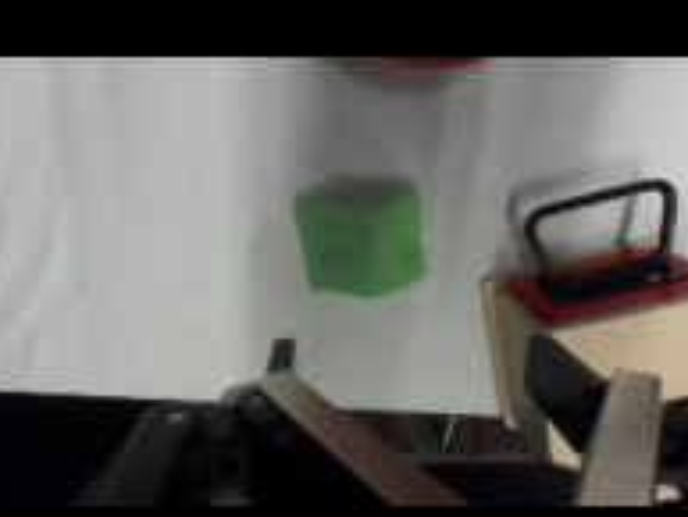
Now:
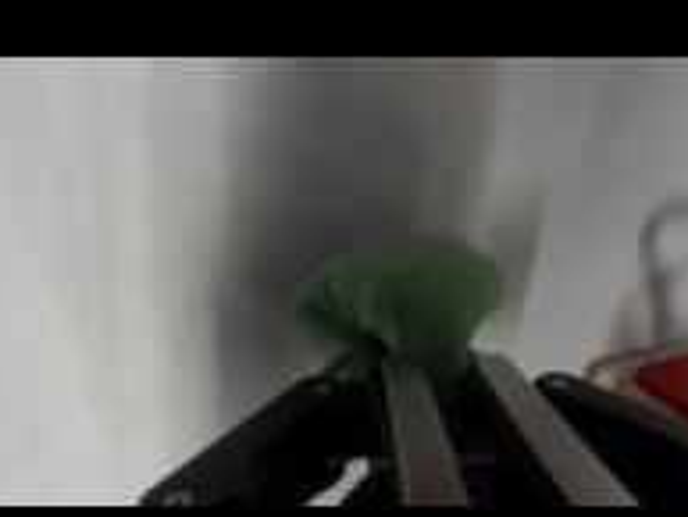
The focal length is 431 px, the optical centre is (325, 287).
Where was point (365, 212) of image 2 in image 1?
[351, 189]
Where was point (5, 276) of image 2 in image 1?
[163, 221]
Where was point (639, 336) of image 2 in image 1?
[511, 262]
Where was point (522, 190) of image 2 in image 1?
[437, 177]
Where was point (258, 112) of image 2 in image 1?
[295, 136]
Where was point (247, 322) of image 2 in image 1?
[287, 249]
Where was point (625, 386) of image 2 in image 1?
[501, 290]
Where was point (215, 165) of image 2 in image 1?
[273, 164]
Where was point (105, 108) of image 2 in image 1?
[219, 135]
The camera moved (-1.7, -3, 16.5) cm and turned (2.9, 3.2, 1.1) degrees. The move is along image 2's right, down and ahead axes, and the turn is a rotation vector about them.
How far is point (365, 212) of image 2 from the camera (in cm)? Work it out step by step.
Match in image 1: (351, 189)
Lens distortion: small
Without the rotation = (351, 189) rotated by (-2.9, -3.2, -1.1) degrees = (325, 212)
Parallax in x = 325 - 365 = -40 px
Pixels from centre = 325 - 325 = 0 px
Depth = (focal length · move right - pixels from centre · move ahead) / parallax = (431 · (-1.7) - 0 · 16.5) / (-40) = (-732.7 - 0) / (-40) = -732.7 / (-40) = 18.3 cm
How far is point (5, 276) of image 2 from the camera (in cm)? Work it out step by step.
Match in image 1: (163, 221)
Lens distortion: small
Without the rotation = (163, 221) rotated by (-2.9, -3.2, -1.1) degrees = (135, 245)
Parallax in x = 135 - 5 = 130 px
Pixels from centre = 135 - 325 = -190 px
Depth = (focal length · move right - pixels from centre · move ahead) / parallax = (431 · (-1.7) - (-190) · 16.5) / 130 = (-732.7 - (-3135)) / 130 = 2402.3 / 130 = 18.5 cm
